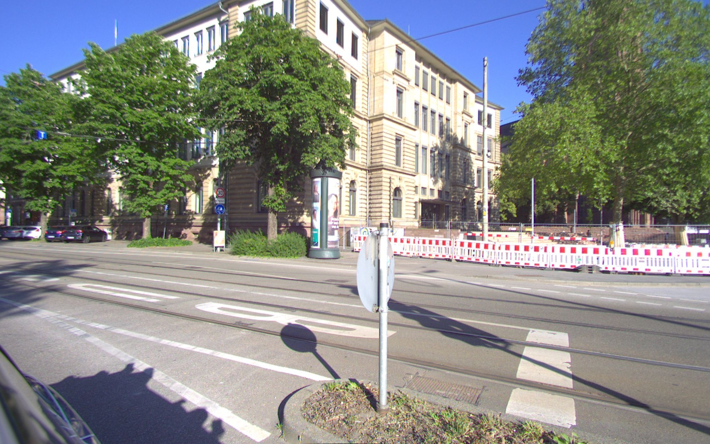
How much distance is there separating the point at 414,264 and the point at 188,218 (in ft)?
75.4

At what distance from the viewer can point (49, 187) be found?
106 ft

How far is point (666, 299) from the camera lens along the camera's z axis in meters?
8.50

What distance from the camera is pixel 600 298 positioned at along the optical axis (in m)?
8.32

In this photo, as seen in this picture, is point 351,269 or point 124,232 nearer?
point 351,269

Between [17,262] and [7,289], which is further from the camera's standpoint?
[17,262]

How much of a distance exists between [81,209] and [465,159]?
151 feet

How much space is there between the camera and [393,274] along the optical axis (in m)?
13.4

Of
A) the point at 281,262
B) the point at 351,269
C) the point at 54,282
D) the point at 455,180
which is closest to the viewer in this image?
the point at 54,282

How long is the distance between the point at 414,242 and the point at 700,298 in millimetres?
12347

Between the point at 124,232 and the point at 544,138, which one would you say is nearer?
the point at 544,138

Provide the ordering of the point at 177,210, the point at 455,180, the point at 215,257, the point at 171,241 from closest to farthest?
the point at 215,257 → the point at 171,241 → the point at 177,210 → the point at 455,180

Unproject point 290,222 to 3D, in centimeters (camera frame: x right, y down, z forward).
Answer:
(-415, 11, 2617)

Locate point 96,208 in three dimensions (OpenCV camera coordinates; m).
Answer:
(-27.48, -1.27, 40.05)

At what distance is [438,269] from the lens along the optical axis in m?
15.0

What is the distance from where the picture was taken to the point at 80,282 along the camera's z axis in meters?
9.92

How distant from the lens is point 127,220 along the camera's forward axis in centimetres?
3743

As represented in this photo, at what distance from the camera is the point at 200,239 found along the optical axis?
1232 inches

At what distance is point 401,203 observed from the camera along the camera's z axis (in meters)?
35.5

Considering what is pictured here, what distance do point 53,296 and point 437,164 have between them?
37.9 m

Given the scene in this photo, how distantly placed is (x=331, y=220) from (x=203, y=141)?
18950 millimetres

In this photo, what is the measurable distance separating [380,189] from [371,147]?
406cm

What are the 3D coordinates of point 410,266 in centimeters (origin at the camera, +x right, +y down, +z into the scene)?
(264, 194, 1597)
